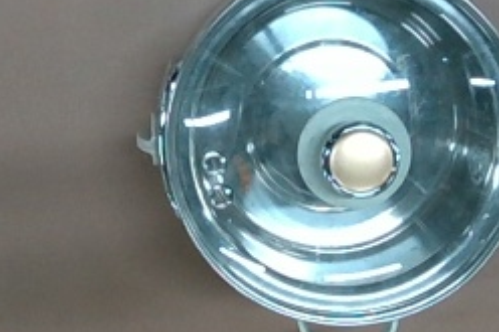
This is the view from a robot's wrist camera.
(1) How wide is the pot from the gripper's point of view?
Solution: 0.256 m
(2) Report the depth value at the pot.
Solution: 0.467 m
